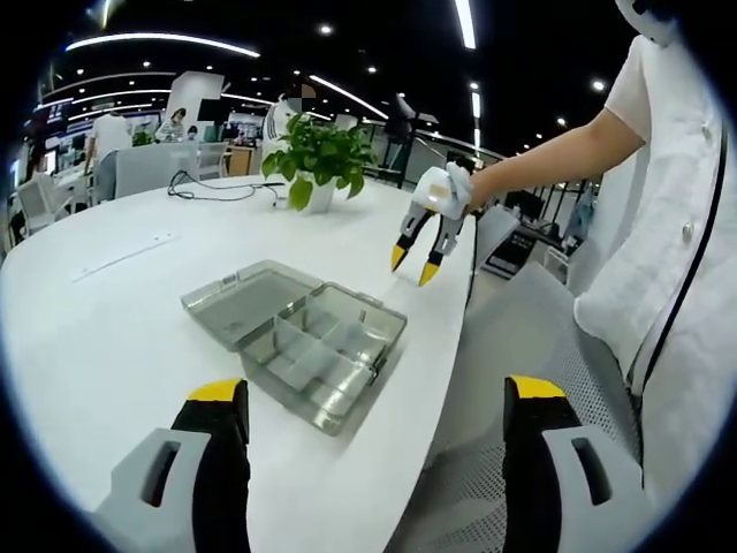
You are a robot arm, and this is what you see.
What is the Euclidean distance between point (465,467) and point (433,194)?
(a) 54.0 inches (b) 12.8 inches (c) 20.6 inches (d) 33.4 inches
b
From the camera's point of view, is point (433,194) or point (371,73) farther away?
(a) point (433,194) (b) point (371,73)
b
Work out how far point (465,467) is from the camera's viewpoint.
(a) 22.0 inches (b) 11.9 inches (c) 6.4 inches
c
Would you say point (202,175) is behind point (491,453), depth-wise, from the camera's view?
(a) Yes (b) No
a
